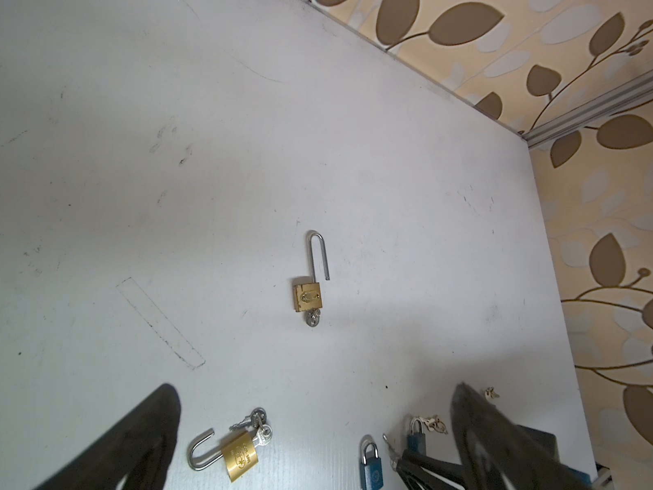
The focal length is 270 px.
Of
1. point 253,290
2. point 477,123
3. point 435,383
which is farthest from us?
point 477,123

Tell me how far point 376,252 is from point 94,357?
0.300 metres

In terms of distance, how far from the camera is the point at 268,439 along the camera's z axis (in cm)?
24.2

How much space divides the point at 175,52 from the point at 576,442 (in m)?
0.878

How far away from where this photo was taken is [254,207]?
28.5cm

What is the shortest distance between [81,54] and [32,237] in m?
0.155

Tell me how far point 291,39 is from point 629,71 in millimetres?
715

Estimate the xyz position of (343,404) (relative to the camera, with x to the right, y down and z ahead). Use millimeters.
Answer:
(18, 160, 293)

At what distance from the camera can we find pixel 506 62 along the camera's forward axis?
1.799 ft

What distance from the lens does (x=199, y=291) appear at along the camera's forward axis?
240mm

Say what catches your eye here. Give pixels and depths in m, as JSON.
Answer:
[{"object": "long open shackle", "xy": [312, 255], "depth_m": 0.306}]

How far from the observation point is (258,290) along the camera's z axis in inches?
10.56

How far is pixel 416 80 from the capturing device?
50.7cm

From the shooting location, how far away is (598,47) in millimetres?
529

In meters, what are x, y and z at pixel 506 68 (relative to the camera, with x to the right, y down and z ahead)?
(0.362, -0.333, 0.562)

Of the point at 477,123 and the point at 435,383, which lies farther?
the point at 477,123

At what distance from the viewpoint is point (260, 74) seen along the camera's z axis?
1.070 ft

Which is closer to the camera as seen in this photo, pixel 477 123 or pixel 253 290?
pixel 253 290
